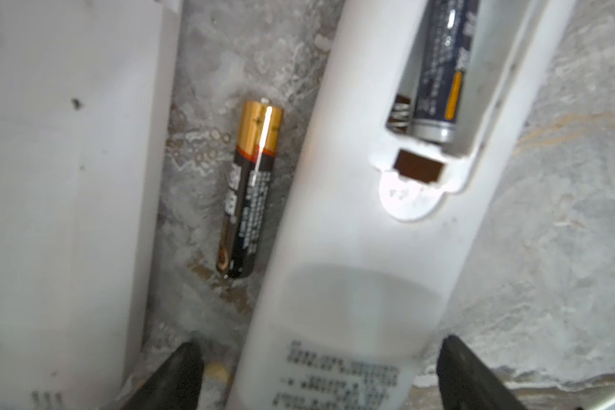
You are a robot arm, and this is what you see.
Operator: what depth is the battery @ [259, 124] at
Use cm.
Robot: 7.4 cm
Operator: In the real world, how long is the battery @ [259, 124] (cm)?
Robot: 4.4 cm
